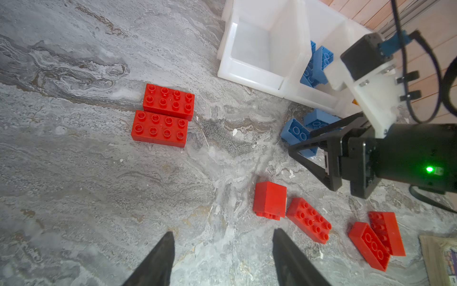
Input: What about the tipped red cube located at <269, 198>, within 320 millimeters of the jaw tips?
Output: Yes.
